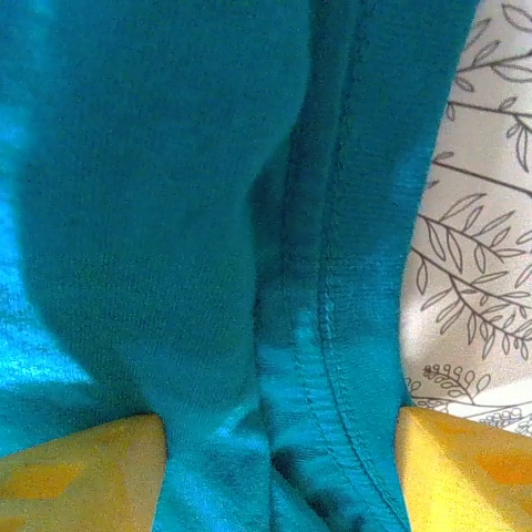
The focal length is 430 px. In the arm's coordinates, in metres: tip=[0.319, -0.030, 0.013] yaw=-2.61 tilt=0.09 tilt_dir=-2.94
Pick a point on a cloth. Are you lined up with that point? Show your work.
Cloth: pixel (221, 165)
Where the gripper would land: (280, 430)
Error right in the image: about -0.009 m
Error up in the image: about 0.058 m
Image right, in the arm's axes = (cos(yaw), sin(yaw)) = (cos(-2.61), sin(-2.61)) = (-0.862, -0.507)
Image up, in the arm's axes = (-sin(yaw), cos(yaw)) = (0.507, -0.862)
Move = error right * image right + error up * image up = -0.009 * (-0.862, -0.507) + 0.058 * (0.507, -0.862) = (0.037, -0.045) m
Goal = tip + move = (0.319, -0.030) + (0.037, -0.045) = (0.356, -0.075) m
Length of the move = sqrt(0.037^2 + (-0.045)^2) = 0.058 m
Lined up (within 0.02 m)? 0.058 >= 0.02, so no
